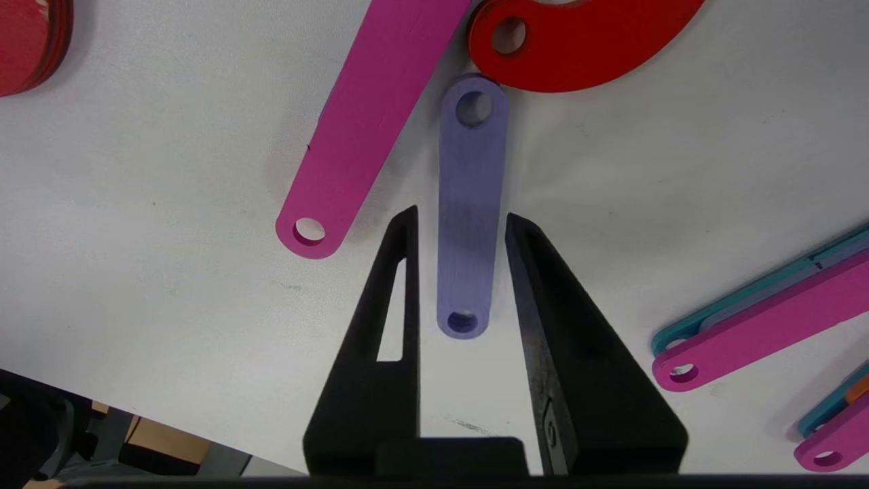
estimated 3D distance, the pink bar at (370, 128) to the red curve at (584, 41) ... 56 millimetres
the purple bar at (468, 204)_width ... 18 millimetres
